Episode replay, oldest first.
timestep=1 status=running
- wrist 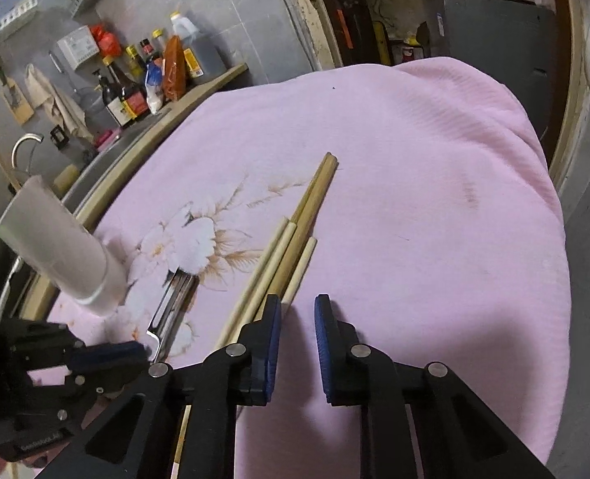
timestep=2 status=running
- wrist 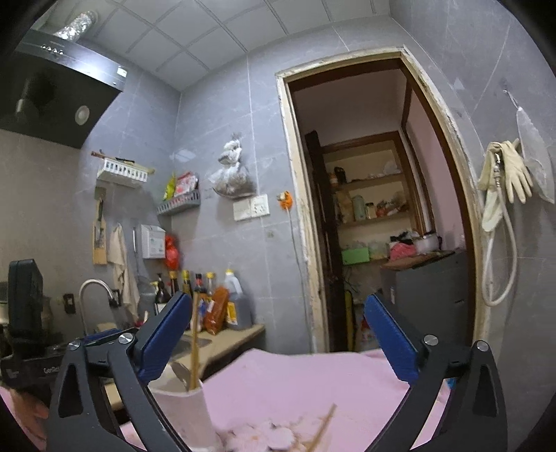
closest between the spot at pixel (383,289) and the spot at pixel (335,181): spot at pixel (383,289)
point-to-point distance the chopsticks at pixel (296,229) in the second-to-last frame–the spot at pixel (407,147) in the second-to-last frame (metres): 0.103
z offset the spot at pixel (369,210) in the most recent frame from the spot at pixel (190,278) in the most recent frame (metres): 0.887
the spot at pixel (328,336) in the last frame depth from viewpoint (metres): 0.786
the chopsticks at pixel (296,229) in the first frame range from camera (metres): 0.149
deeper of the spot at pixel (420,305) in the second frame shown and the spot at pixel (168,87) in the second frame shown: spot at pixel (168,87) in the second frame shown
